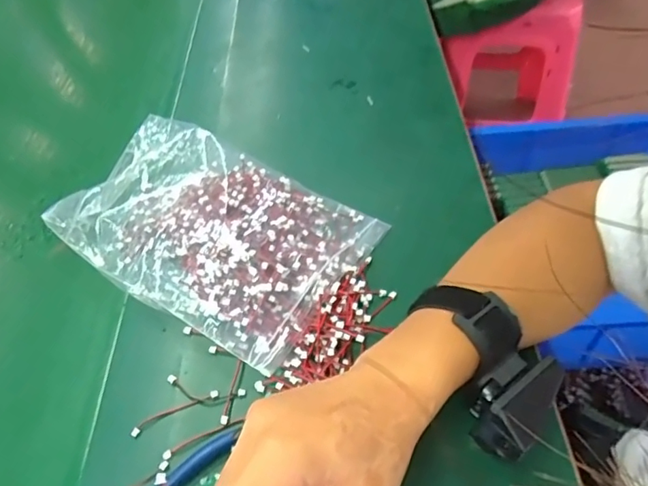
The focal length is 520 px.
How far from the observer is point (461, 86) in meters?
1.37

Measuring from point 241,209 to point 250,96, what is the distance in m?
0.19

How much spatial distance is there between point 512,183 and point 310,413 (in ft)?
2.44

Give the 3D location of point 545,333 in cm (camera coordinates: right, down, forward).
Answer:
(14.8, 6.1, 34.8)

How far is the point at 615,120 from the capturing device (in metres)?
0.86

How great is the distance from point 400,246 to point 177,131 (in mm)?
225

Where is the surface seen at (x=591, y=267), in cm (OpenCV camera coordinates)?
(17.6, 1.6, 34.3)

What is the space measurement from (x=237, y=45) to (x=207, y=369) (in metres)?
0.43

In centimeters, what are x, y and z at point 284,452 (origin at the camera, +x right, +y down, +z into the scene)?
(-1.7, 9.1, 22.8)

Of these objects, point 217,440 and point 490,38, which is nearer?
point 217,440

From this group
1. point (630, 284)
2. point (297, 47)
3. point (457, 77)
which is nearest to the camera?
point (630, 284)

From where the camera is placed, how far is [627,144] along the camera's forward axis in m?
0.87

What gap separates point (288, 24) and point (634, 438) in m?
0.59

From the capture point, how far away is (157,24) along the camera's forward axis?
1399mm

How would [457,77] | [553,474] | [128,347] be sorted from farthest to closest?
[457,77]
[128,347]
[553,474]

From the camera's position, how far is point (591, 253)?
0.34 metres

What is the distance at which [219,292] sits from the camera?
37.2 centimetres

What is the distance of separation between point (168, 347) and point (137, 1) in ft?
4.21

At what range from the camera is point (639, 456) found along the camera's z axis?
45.1 centimetres

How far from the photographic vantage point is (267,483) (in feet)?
0.73

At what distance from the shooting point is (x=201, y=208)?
16.78 inches

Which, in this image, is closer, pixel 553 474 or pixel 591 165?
pixel 553 474

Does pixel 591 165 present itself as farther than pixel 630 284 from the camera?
Yes
